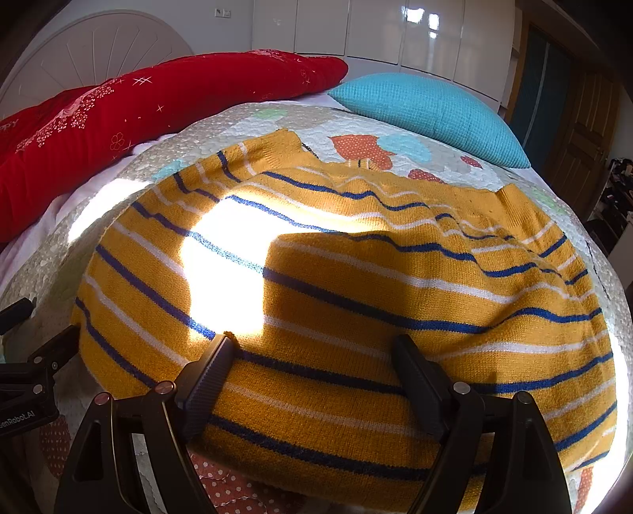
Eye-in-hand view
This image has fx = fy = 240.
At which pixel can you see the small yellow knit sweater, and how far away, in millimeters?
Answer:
(355, 285), 116 mm
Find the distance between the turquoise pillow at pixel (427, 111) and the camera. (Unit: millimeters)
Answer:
349
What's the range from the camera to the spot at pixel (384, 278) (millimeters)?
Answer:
117
